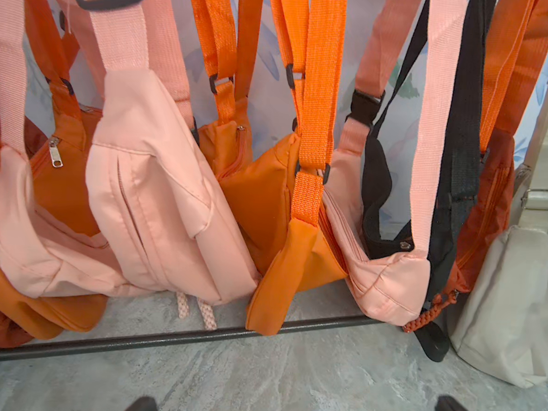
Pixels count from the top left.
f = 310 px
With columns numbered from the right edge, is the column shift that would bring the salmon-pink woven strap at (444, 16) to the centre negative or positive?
positive

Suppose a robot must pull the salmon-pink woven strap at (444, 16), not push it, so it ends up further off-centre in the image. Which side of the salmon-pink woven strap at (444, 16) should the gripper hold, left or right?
right

